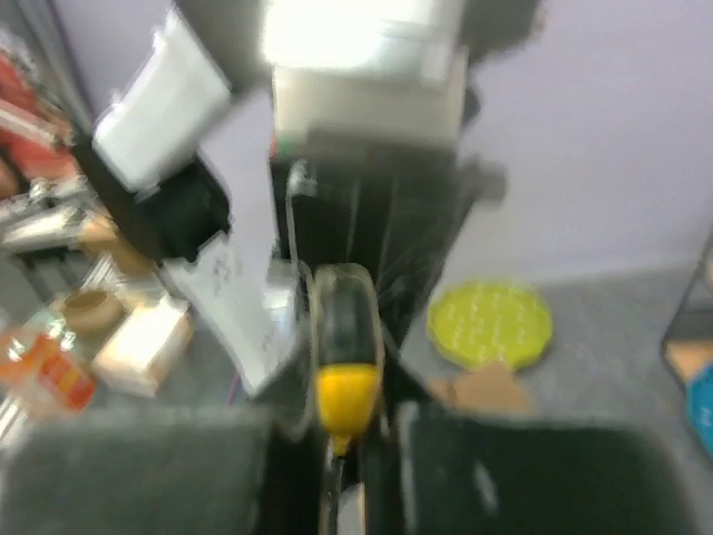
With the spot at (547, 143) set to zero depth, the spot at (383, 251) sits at -55 cm.
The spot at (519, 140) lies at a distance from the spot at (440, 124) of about 62 cm.
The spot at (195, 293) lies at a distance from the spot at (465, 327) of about 46 cm.
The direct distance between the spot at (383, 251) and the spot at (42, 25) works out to 63 cm.
